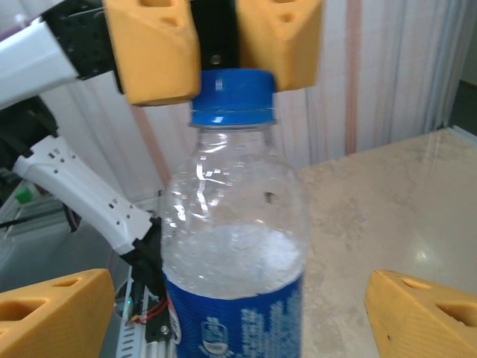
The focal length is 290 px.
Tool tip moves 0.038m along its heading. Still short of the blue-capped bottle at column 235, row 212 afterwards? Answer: no
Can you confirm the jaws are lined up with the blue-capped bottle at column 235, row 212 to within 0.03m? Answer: yes
